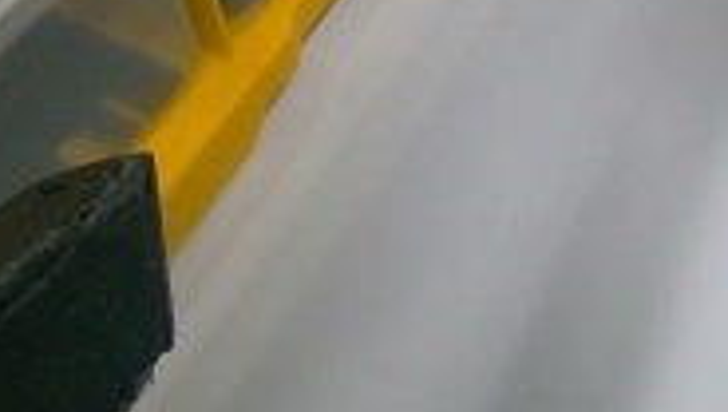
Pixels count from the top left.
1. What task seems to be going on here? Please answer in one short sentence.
It's not clear from this photo, as no object is visibly being handled.
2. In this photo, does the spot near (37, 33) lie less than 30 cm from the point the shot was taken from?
yes
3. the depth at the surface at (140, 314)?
8.8 cm
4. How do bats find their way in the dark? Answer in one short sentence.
Many bats make high-pitched sounds and listen for the echoes.
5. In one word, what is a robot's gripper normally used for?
Grasping
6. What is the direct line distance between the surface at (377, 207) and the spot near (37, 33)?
9.9 cm
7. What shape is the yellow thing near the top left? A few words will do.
Long bar with a branch
